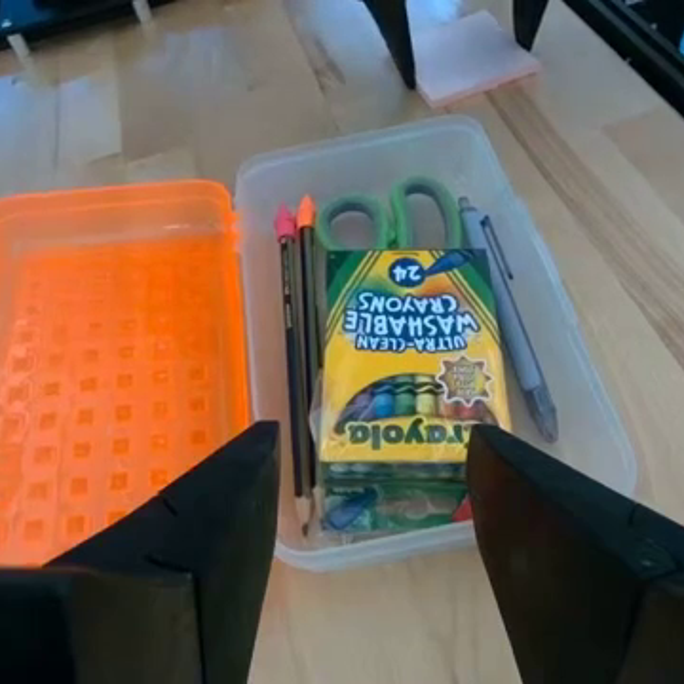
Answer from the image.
Operator: Which ways, and how much each, should the gripper shift so its fingertips land on the greyish pen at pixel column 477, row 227 (centimeters)? Leave out the unit. Count right and down and forward as positive.
Robot: 7, -1, 22
Operator: What's the along-axis gap between the gripper tips and the yellow-green crayon box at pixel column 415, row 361 (centimeters)? Leave out the unit.
Robot: 13
Operator: Which way is the yellow-green crayon box from the gripper, left or right?
Robot: right
Operator: Give me the side offset to the green-handled scissors, measured from the fingertips. (Unit: centimeters) Leave out the unit. Use signs: + is right.
Robot: 3
